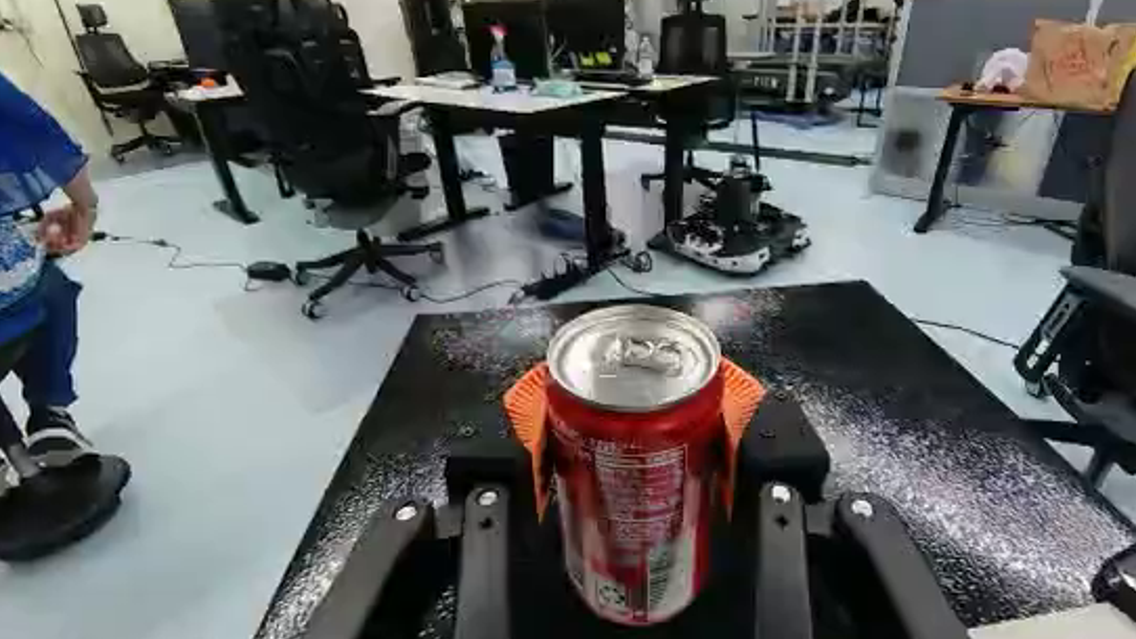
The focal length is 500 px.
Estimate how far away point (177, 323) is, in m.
2.018
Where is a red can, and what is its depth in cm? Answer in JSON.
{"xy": [634, 491], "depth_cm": 14.8}
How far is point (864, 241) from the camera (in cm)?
272.7
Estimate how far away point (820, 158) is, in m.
4.245
